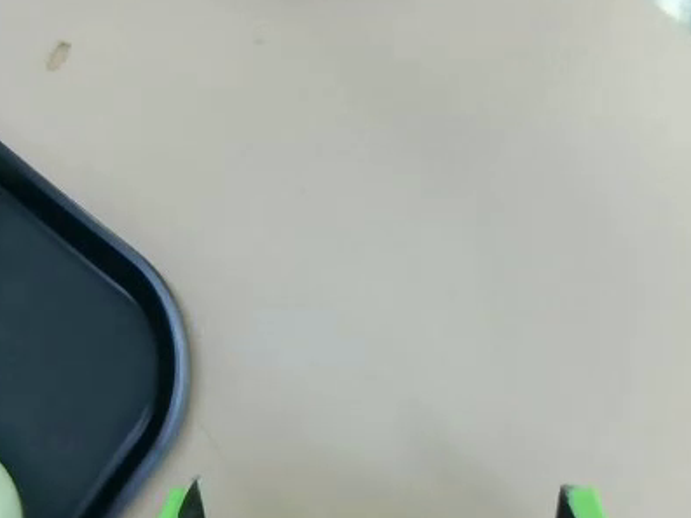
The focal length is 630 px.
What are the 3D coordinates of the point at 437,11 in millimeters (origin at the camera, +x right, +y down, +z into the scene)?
(44, -125, 298)

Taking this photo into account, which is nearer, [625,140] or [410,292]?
[410,292]

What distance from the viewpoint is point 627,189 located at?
28.2 centimetres

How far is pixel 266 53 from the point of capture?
0.927 ft

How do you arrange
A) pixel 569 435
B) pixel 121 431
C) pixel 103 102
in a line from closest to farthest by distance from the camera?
pixel 121 431, pixel 569 435, pixel 103 102

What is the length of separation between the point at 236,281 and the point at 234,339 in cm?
2.3

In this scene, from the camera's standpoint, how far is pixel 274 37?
0.936ft

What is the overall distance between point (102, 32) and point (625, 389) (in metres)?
0.295

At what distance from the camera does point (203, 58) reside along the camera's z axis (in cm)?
27.9

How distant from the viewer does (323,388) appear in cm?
24.5

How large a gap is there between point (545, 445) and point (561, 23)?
21.4 cm

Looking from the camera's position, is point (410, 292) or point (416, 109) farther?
point (416, 109)

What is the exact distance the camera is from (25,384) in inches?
9.06

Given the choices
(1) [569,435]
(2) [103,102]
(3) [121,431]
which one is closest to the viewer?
(3) [121,431]

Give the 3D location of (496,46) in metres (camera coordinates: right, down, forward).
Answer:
(0.073, -0.107, 0.296)

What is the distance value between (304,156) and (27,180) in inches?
4.70

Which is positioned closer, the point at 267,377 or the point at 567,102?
the point at 267,377

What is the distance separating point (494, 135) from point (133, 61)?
0.171m

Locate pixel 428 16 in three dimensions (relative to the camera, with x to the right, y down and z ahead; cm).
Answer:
(4.0, -12.1, 29.7)

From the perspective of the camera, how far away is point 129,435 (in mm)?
228

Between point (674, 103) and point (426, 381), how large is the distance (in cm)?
20.3

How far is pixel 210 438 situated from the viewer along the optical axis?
0.236m

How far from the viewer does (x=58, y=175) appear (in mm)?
259
